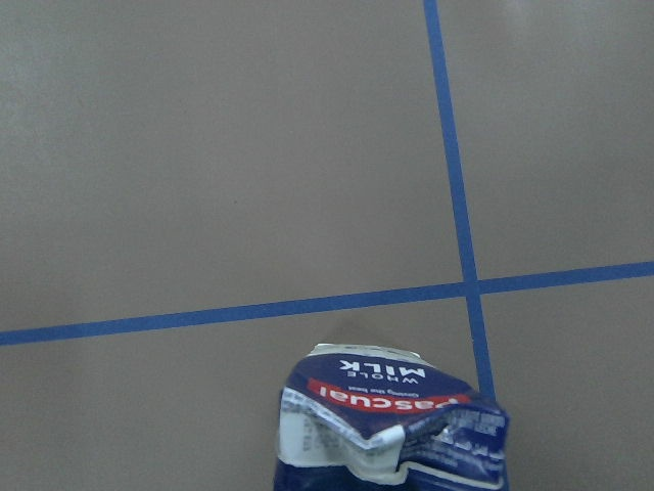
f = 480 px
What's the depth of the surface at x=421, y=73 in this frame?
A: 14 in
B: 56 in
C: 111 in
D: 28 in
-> A
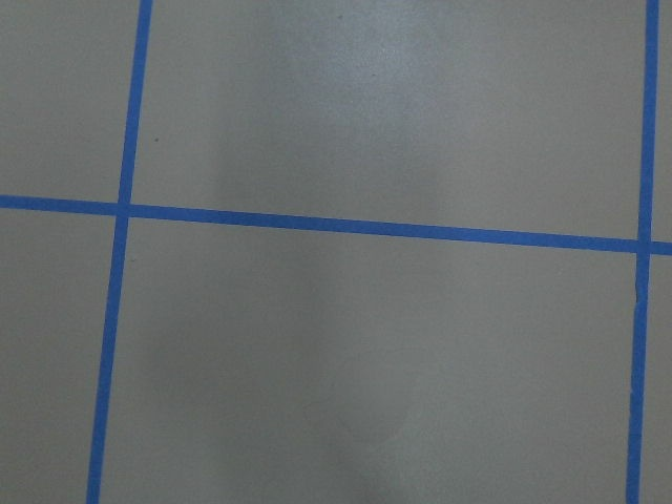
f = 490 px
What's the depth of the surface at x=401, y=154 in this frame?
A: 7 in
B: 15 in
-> B
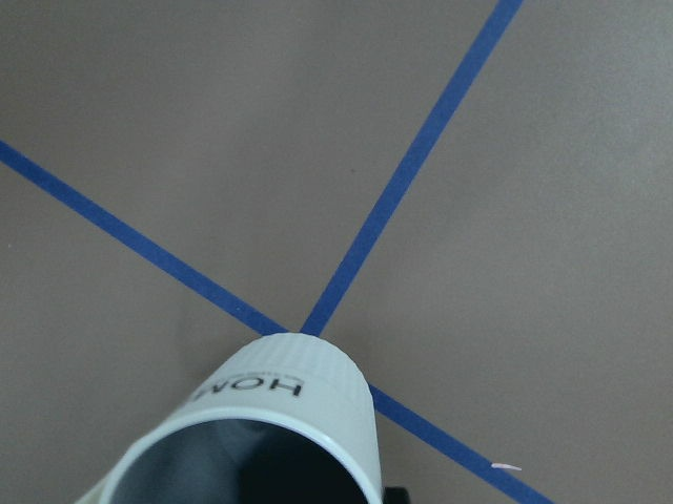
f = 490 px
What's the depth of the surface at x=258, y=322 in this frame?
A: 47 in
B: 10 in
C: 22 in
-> B
